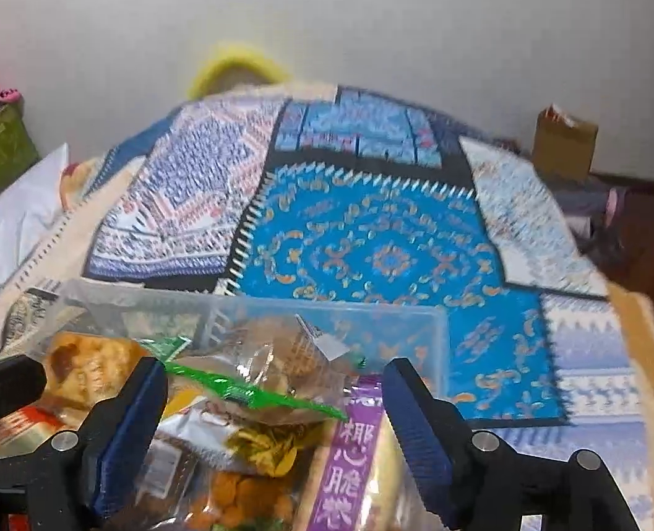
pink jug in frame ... No
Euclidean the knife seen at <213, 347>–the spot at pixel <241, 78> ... Not in frame
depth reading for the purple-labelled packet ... 15.9 cm
